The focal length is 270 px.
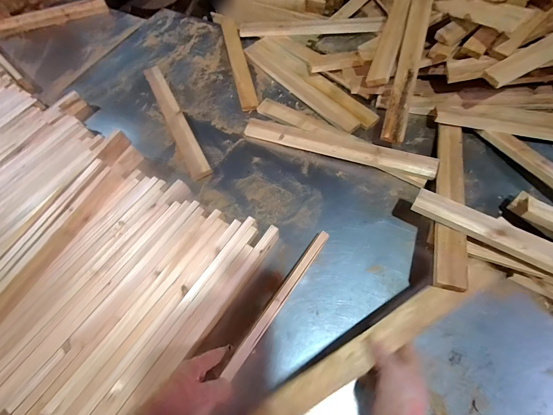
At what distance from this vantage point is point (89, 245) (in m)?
0.609

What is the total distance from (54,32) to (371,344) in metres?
1.521

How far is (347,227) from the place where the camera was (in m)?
0.634

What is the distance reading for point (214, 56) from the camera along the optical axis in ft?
3.158

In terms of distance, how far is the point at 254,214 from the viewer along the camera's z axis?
665 mm

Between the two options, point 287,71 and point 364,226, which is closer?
point 364,226

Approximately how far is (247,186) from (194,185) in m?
0.140

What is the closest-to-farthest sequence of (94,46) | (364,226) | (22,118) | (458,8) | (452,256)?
(452,256), (364,226), (458,8), (22,118), (94,46)

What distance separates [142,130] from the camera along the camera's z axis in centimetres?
84.6

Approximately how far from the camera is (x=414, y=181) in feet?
2.209

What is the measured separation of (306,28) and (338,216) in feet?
2.433

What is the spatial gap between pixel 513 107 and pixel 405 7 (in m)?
0.407

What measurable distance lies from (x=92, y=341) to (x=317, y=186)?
57.8 cm

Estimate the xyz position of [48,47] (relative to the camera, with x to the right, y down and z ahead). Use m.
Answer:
(-0.888, -0.624, 1.058)

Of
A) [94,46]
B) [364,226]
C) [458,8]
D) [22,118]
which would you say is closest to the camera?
[364,226]

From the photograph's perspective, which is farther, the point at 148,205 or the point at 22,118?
the point at 22,118

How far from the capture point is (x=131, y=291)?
1.834 feet

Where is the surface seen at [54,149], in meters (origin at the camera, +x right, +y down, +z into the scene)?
(-0.624, -0.164, 0.763)

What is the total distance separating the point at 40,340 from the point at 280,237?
1.698 ft

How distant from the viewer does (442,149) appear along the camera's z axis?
0.670 meters

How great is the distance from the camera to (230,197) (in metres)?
0.697

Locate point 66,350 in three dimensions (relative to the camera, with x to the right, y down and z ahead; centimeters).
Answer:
(-39.9, 27.3, 51.8)
